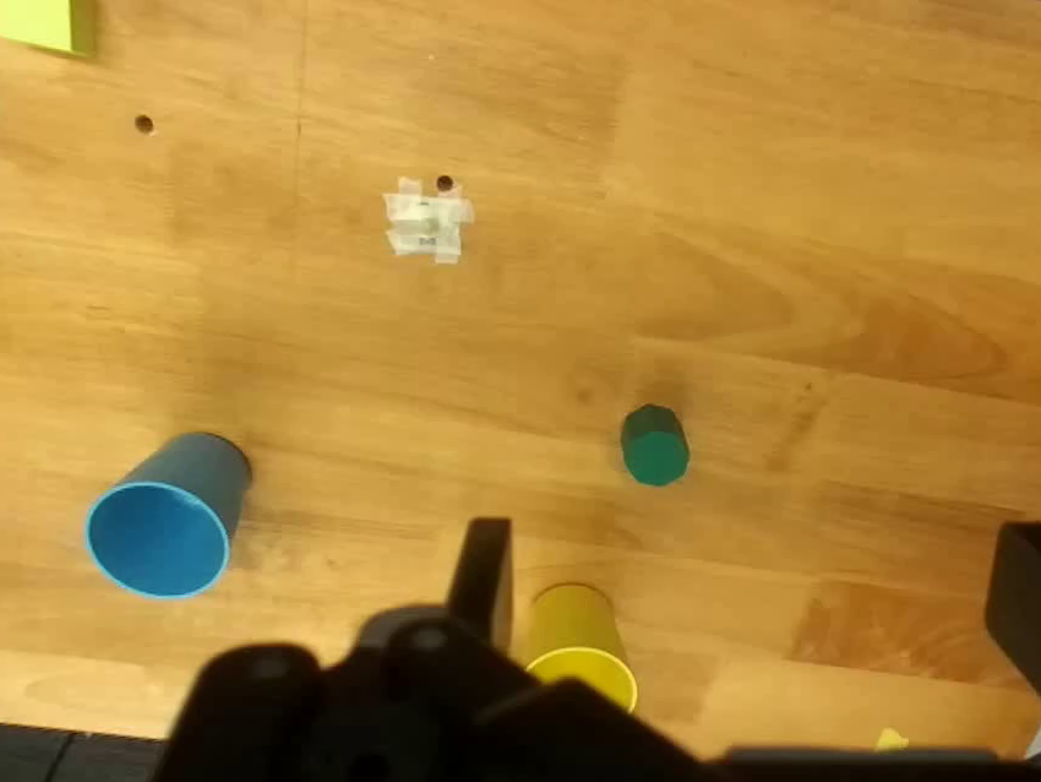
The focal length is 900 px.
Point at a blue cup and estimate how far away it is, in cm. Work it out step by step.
Position in the image: (164, 519)
Edge pixels: (142, 595), (186, 434)
Size in the image = sqrt((186 - 142)^2 + (595 - 434)^2) = 167 px
True size ≈ 9.7 cm
Depth = focal length * true size / size in the image = 900 * 9.7 / 167 = 52.3 cm
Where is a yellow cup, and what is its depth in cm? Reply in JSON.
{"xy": [572, 639], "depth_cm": 55.5}
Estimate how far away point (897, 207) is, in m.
0.515
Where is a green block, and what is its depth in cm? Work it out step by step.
Position in the image: (654, 445)
Edge pixels: (644, 406), (664, 485)
Size in the image = sqrt((664 - 644)^2 + (485 - 406)^2) = 81 px
True size ≈ 5.0 cm
Depth = focal length * true size / size in the image = 900 * 5.0 / 81 = 55.6 cm
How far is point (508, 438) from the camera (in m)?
0.572
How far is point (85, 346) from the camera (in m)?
0.532
